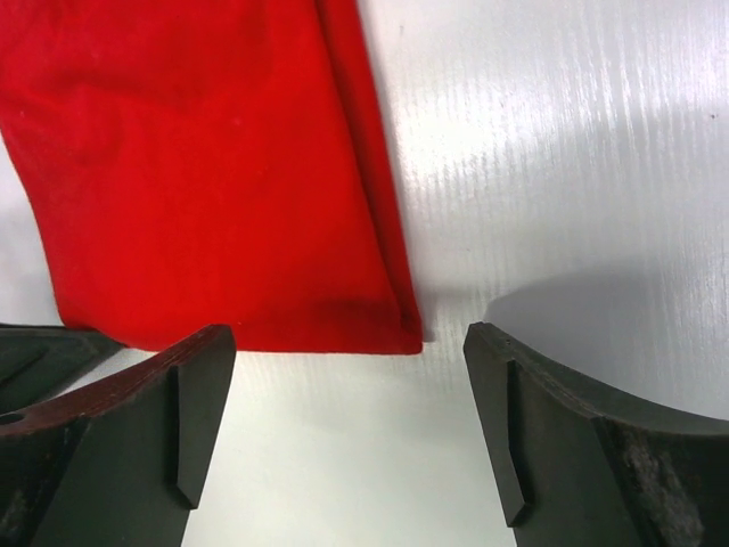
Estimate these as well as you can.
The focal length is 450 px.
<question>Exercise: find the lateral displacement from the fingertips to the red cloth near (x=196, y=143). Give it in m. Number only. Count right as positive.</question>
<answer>-0.069</answer>
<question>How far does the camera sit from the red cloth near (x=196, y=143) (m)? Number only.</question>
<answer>0.196</answer>
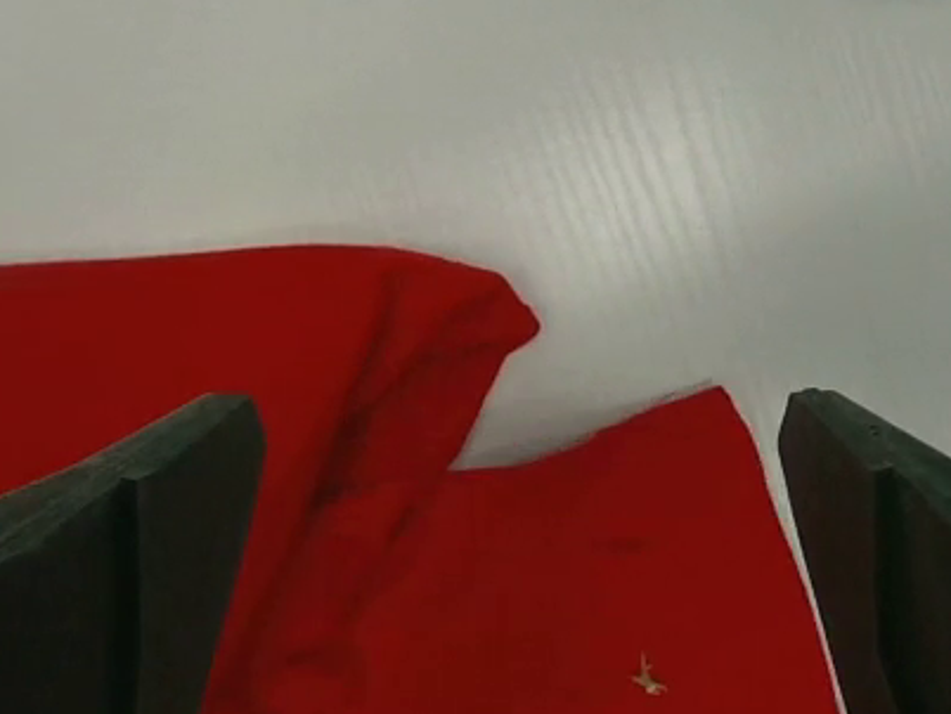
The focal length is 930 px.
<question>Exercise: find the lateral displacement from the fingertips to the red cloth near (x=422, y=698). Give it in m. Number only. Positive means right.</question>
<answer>-0.032</answer>
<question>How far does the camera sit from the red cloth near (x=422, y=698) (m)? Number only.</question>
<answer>0.261</answer>
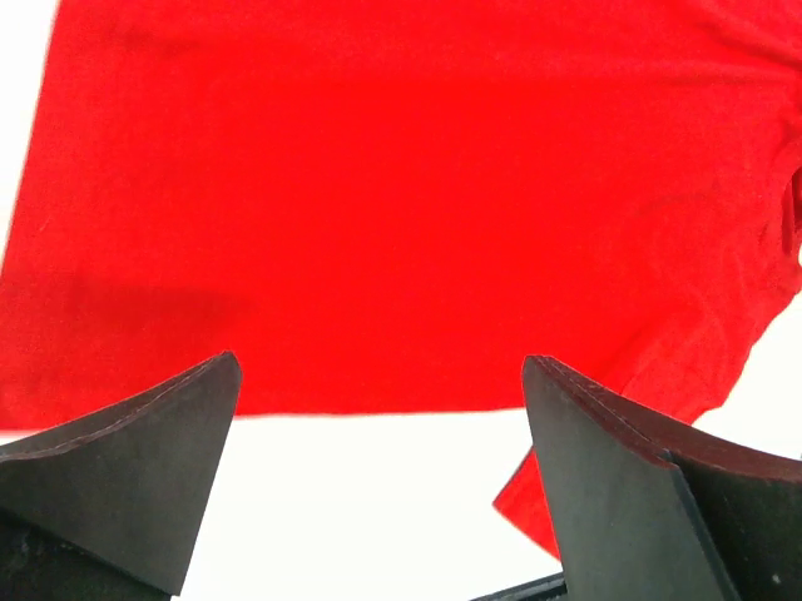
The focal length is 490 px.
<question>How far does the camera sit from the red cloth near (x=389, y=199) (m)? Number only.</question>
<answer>0.255</answer>
